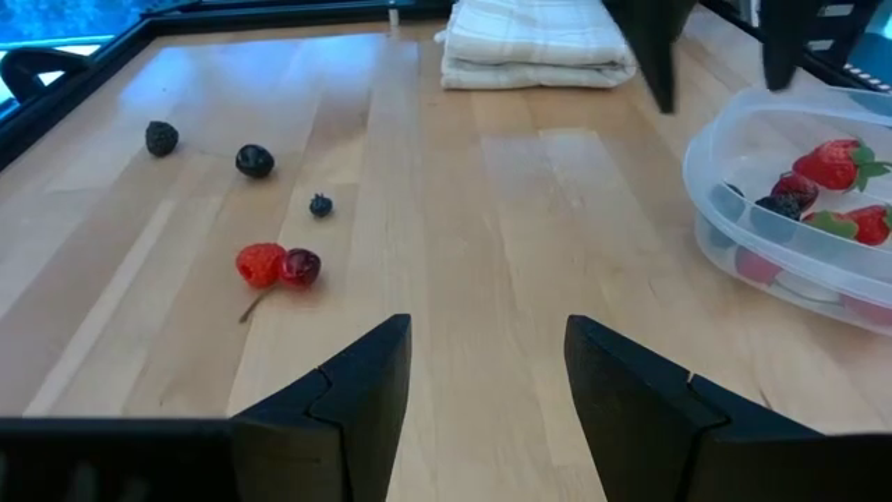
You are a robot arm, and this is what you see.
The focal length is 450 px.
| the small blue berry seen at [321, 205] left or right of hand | Left. |
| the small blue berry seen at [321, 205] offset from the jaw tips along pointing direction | 0.19m. |
